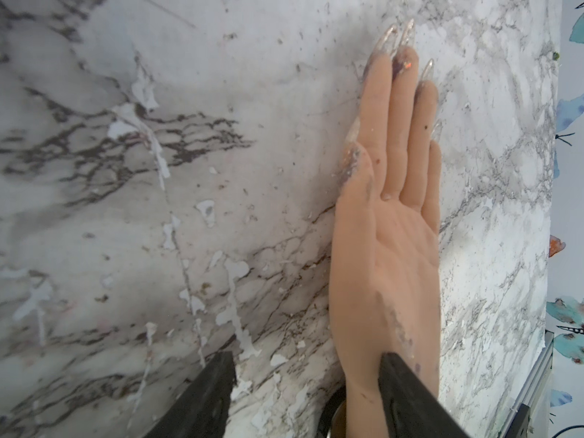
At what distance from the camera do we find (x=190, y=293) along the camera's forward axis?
95mm

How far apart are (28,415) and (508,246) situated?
425 millimetres

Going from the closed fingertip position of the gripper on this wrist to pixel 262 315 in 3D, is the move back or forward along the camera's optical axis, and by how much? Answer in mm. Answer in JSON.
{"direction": "forward", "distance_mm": 19}

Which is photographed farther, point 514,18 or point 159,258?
point 514,18

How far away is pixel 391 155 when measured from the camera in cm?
13.0

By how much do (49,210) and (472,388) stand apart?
1.244 ft

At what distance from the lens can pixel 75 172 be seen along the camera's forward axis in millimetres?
76

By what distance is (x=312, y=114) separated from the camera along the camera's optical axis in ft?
0.40

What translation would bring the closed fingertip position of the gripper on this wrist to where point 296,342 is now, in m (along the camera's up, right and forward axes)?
(-0.007, -0.003, 0.030)

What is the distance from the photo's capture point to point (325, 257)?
0.432 ft

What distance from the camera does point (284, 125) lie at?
0.11 metres

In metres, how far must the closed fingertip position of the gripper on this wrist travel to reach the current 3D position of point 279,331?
0.03

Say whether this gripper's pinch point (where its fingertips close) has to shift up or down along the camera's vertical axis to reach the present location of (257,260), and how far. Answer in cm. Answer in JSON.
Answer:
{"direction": "up", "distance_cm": 3.5}

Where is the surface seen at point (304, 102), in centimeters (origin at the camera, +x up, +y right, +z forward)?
(5.2, 0.7, 11.9)

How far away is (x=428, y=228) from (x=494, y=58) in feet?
0.73

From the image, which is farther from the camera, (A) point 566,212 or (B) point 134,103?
(A) point 566,212

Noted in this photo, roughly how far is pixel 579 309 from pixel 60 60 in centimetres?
79.1

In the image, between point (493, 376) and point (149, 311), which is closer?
point (149, 311)

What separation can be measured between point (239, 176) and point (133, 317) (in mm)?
61

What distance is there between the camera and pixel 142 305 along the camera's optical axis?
0.286 ft

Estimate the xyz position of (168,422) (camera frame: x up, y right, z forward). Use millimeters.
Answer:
(-48, -31, 62)

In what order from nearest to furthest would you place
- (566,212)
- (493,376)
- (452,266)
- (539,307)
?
(452,266)
(493,376)
(539,307)
(566,212)

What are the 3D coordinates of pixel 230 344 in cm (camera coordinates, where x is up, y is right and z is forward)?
(-5.0, -2.6, 10.5)

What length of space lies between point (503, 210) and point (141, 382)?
371 mm

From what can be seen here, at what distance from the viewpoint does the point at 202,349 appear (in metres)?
0.10

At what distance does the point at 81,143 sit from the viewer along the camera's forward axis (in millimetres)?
77

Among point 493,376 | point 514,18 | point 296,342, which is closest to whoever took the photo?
point 296,342
